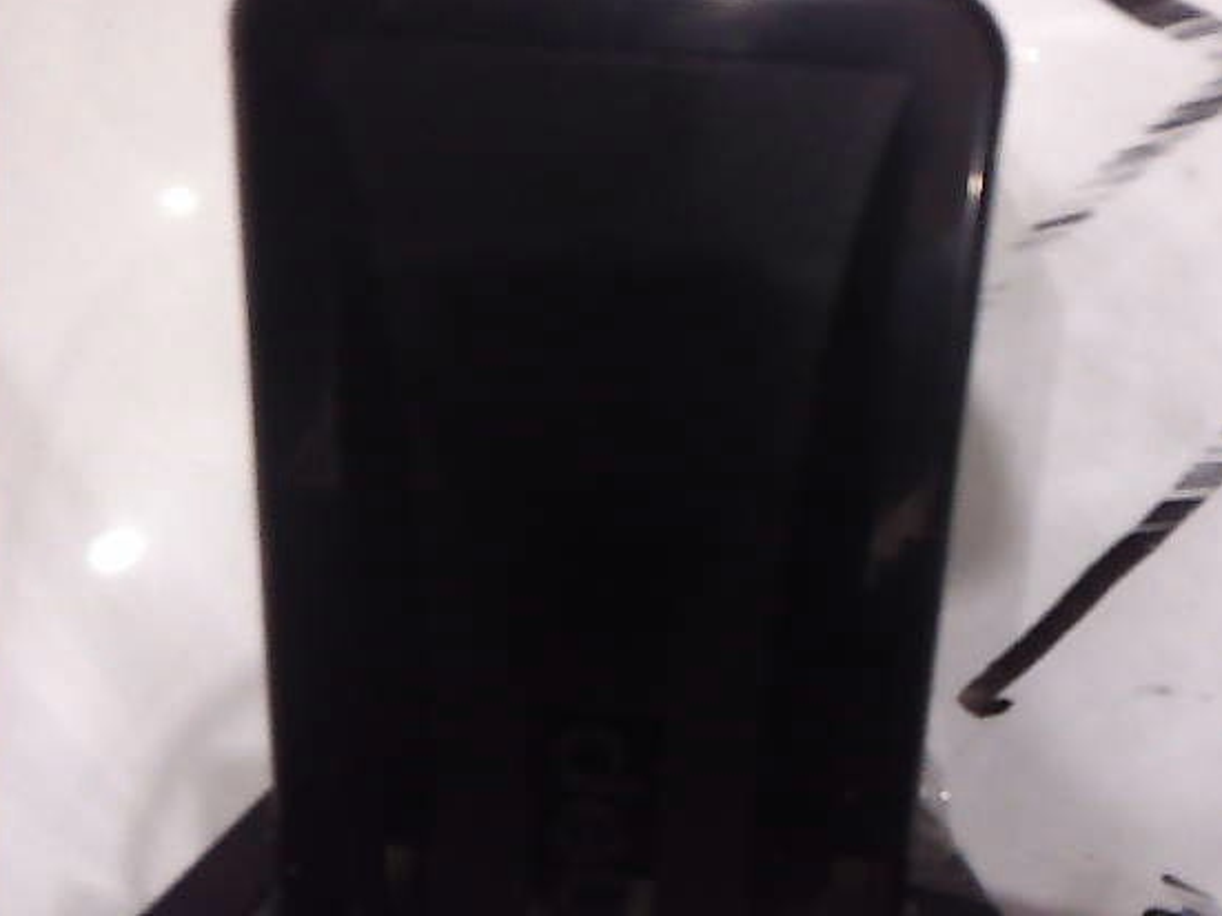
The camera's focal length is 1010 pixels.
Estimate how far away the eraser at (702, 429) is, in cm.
7.8
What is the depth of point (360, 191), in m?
0.074
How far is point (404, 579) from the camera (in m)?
0.081
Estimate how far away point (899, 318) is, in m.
0.075
